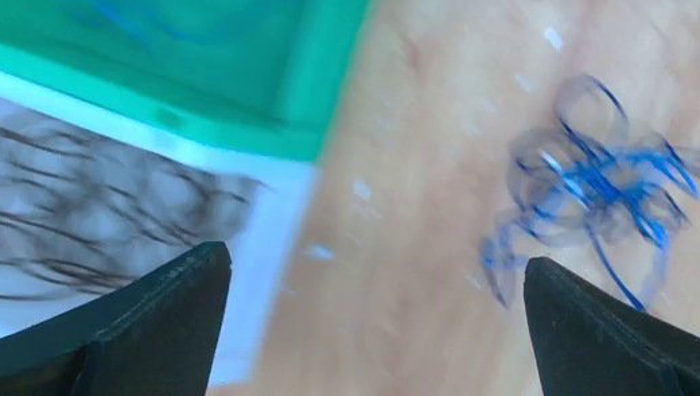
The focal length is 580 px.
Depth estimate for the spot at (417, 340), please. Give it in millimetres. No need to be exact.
325 mm

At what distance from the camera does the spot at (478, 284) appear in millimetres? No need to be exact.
316 mm

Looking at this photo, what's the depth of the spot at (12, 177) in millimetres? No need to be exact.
316 mm

